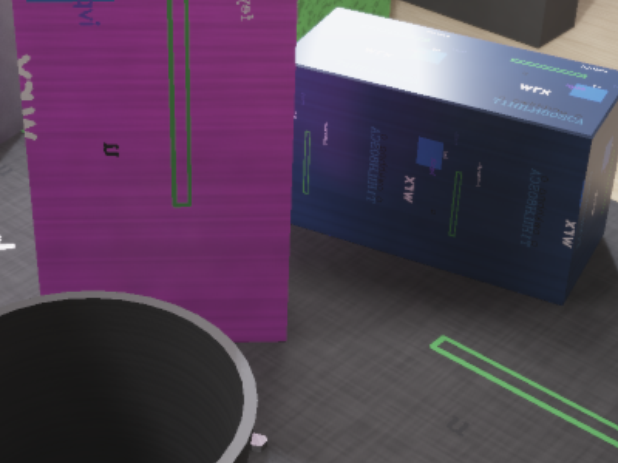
greater camera distance (the surface at (x=575, y=48), the box at (x=455, y=150)) - the surface at (x=575, y=48)
the surface at (x=135, y=309) depth - 13.1 inches
deeper of the surface at (x=217, y=375) and the surface at (x=116, y=98) - the surface at (x=116, y=98)
the surface at (x=564, y=60) ↔ the box at (x=455, y=150) distance - 2.3 inches
camera-nearest of the surface at (x=332, y=128) and the surface at (x=172, y=48) - the surface at (x=172, y=48)
the surface at (x=564, y=60) camera range - 20.1 inches
distance between the surface at (x=172, y=48) and the surface at (x=575, y=48) - 75.9 inches
